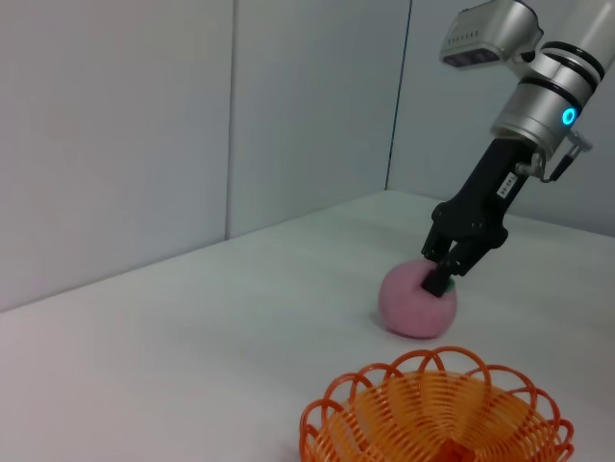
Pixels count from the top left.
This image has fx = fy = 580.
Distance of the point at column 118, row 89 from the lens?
Around 505 mm

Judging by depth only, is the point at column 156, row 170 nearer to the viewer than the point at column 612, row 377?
No

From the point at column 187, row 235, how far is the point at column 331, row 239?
Around 180 mm

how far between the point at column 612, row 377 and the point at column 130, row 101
Around 452 mm

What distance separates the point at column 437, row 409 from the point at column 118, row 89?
Around 363 mm

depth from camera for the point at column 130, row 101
Around 518 mm

